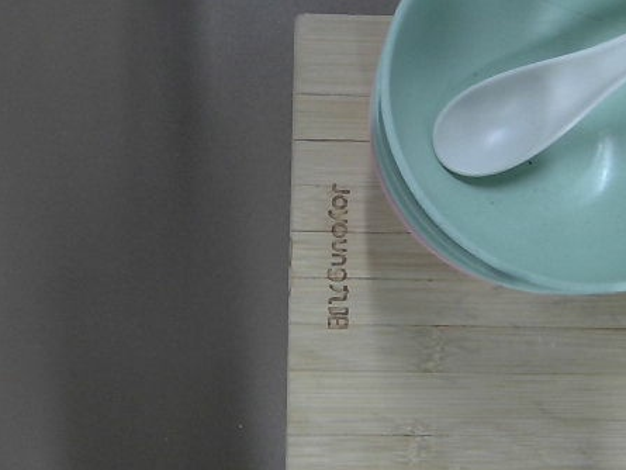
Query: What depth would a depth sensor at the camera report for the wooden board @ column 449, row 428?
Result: 320 millimetres
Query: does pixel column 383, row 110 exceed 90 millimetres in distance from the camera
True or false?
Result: true
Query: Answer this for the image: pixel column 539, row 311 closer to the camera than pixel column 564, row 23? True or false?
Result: false
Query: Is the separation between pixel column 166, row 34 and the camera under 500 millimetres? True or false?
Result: true
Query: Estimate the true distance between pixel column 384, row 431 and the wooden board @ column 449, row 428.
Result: 32 millimetres
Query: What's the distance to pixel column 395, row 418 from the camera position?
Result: 320 millimetres
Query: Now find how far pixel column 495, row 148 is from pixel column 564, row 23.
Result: 63 millimetres
